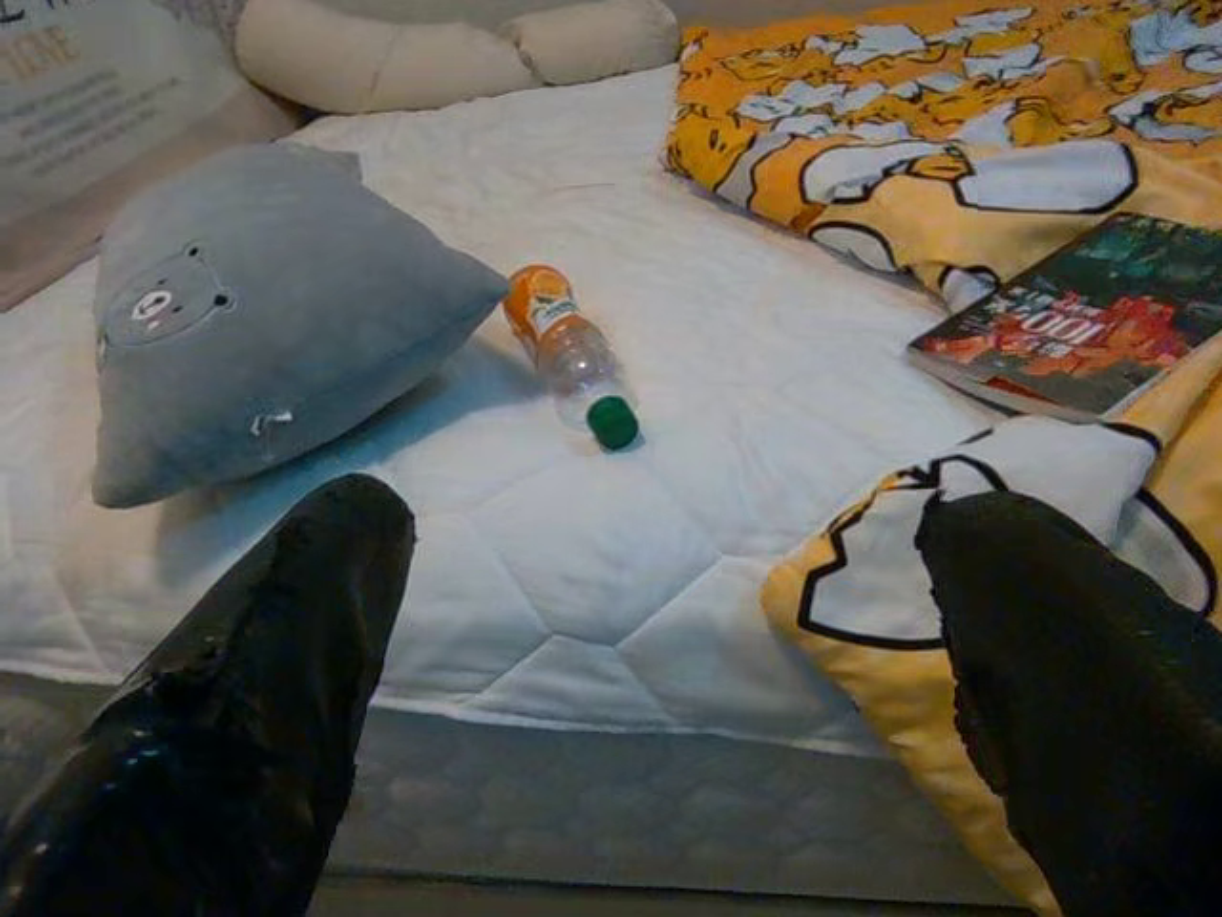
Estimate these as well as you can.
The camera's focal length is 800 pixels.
In reality, the bottle is 2.0 inches wide.
The camera sees the pillow seen at 273,304 at a depth of 18.9 inches.
